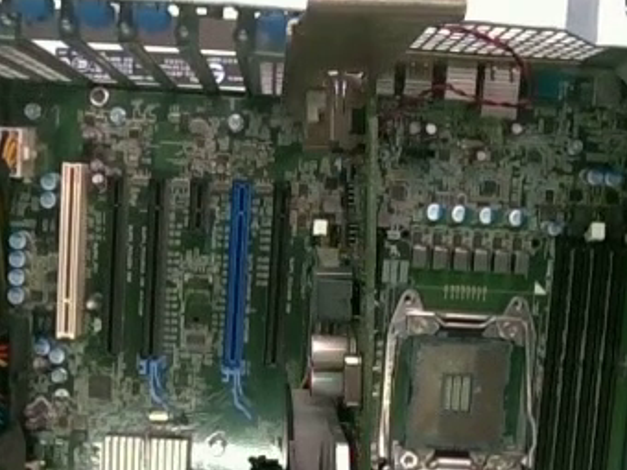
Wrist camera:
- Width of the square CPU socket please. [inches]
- It measures about 2.1 inches.
